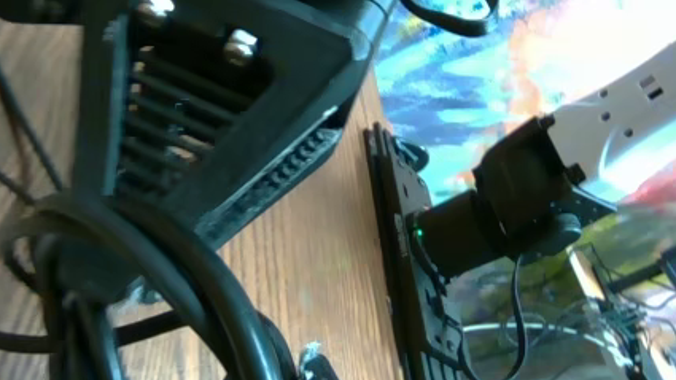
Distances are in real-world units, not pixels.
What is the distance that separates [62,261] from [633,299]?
181.3 centimetres

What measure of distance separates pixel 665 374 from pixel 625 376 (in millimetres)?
326

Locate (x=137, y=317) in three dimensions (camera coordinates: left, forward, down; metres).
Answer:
(0.089, 0.222, 0.057)

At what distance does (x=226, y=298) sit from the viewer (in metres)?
0.079

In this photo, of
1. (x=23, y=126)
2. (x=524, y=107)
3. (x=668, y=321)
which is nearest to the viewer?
(x=23, y=126)

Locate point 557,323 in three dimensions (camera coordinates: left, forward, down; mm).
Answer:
(-541, 1329, 332)

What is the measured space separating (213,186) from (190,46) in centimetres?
3.1

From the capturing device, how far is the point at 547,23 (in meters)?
0.987

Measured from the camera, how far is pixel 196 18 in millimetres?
105

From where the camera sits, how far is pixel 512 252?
1.303 ft

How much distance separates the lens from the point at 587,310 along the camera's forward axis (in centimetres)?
133.7

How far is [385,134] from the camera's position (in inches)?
21.34

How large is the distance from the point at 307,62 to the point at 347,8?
1.5 cm

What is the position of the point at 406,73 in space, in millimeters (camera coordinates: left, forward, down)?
(-132, 1041, -229)

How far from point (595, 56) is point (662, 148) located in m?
0.815

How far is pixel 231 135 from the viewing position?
4.29 inches

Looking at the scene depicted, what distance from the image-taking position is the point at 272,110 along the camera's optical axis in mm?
108

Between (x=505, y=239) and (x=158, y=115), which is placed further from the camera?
(x=505, y=239)

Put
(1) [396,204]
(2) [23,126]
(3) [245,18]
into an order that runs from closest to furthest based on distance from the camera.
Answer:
1. (3) [245,18]
2. (2) [23,126]
3. (1) [396,204]

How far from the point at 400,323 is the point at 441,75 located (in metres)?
0.742

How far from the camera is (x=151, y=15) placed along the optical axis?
0.348 ft

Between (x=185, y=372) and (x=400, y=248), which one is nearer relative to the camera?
(x=185, y=372)
